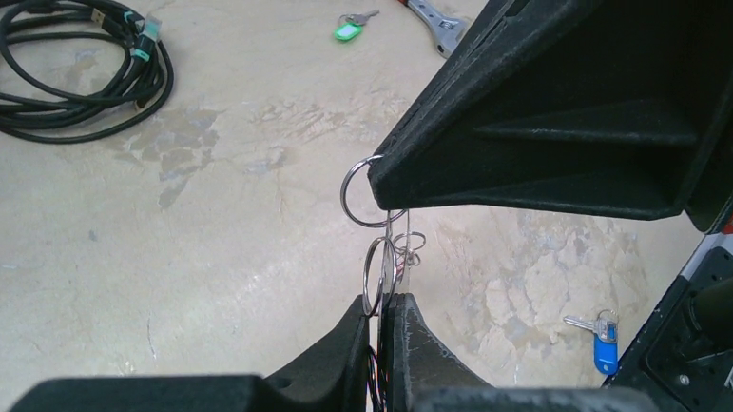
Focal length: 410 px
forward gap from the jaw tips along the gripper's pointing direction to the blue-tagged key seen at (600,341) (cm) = 10
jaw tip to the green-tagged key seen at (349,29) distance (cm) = 45
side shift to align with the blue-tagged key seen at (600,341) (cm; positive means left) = -19
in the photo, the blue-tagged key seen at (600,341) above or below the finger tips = below
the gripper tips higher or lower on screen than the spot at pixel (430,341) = higher
